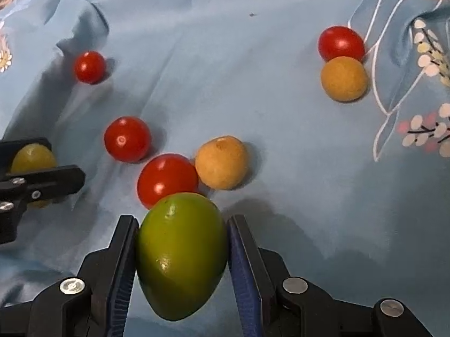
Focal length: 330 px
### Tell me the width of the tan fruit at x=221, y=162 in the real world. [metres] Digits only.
0.026

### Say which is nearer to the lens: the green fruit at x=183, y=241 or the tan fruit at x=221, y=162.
green fruit

